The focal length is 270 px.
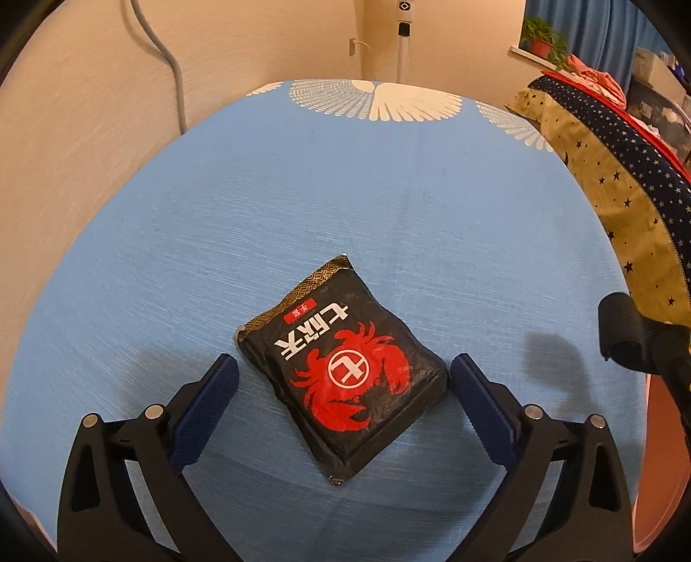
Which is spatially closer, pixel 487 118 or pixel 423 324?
pixel 423 324

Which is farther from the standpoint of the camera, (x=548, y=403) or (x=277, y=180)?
(x=277, y=180)

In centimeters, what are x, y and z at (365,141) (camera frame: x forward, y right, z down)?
(22.5, 1.8, -13.2)

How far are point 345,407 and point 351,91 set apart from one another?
1.299 ft

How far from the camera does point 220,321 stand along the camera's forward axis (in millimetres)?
121

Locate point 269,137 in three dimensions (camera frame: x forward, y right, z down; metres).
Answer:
(0.230, -0.076, -0.145)

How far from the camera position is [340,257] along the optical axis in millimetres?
141

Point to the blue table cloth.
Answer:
(302, 195)

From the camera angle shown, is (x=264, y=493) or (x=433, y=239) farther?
(x=433, y=239)

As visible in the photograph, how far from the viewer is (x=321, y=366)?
0.106m

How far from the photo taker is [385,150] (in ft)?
0.707

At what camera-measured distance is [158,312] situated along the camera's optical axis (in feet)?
0.399

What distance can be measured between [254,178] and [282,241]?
0.077 metres

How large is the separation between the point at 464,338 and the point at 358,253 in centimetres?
7.2

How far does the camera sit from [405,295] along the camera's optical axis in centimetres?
13.1

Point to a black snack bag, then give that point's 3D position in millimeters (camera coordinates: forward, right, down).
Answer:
(341, 371), at (105, -2, 36)

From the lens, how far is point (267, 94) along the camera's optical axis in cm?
31.8

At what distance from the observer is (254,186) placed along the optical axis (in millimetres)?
182

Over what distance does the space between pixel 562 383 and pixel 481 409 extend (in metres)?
0.071
